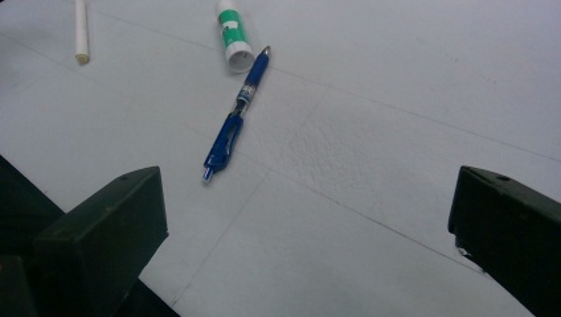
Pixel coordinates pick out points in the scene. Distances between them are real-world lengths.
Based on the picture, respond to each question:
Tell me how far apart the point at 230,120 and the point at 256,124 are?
0.069 feet

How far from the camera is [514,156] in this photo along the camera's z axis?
18.7 centimetres

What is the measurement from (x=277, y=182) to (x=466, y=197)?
0.442 feet

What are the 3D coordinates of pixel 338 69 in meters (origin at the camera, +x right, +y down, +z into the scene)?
(0.052, -0.079, 0.257)

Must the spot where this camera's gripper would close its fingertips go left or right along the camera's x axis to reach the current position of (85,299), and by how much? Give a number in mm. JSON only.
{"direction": "left", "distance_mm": 47}

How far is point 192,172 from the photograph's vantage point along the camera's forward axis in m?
0.22

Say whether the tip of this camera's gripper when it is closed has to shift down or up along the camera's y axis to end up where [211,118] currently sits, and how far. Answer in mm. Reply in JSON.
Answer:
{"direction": "up", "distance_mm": 41}

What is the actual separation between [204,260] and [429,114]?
192mm

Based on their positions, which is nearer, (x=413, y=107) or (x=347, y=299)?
(x=347, y=299)

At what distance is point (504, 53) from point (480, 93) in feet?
0.17

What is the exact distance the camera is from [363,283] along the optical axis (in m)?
0.16

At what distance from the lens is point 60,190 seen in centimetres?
23.6

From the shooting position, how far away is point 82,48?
327 millimetres

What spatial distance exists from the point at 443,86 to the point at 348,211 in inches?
5.20

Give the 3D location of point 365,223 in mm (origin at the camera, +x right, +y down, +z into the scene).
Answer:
(54, 41, 180)

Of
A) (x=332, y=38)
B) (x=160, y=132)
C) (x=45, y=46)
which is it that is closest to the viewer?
(x=160, y=132)

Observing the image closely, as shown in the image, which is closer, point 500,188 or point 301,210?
point 500,188

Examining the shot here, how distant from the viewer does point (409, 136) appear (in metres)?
0.21

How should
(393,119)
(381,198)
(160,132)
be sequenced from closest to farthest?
(381,198) → (393,119) → (160,132)

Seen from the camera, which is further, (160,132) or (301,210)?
(160,132)

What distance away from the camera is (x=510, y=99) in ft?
0.69

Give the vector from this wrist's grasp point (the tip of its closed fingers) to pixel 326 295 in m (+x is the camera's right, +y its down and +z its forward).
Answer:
(0.017, 0.072, 0.051)

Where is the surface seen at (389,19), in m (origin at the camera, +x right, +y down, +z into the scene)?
(0.108, -0.138, 0.283)

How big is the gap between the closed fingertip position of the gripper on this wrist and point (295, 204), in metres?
0.09

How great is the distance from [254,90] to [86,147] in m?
0.16

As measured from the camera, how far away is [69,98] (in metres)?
0.30

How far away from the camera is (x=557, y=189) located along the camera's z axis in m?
0.17
